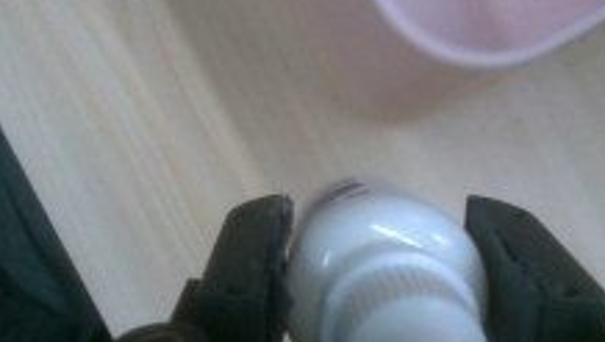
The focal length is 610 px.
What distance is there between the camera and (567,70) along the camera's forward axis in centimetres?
24.8

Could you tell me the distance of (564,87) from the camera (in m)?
0.25

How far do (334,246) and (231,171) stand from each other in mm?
165

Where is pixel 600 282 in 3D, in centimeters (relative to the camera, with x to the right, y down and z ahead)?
(12.5, 4.6, 24.6)

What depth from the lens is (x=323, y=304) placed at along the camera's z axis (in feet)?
0.27

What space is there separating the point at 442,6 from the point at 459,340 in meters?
0.20

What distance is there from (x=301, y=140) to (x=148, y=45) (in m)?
0.07

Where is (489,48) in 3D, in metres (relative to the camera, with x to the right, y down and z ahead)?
(0.076, -0.049, 0.246)

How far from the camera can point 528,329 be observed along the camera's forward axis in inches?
2.96

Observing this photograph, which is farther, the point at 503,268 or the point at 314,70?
the point at 314,70

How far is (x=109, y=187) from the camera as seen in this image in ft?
0.81

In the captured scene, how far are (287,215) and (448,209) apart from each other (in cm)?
15.1

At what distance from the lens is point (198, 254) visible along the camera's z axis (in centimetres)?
24.6

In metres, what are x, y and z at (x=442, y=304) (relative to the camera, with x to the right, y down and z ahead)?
(0.018, 0.017, 0.074)

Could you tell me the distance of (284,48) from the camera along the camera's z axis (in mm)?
248

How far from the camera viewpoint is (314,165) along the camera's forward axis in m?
0.25

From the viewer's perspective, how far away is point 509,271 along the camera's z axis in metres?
0.08

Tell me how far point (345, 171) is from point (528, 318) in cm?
17.3

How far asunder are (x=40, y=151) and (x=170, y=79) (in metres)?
0.06

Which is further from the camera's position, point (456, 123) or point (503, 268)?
point (456, 123)

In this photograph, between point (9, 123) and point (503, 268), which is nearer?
point (503, 268)
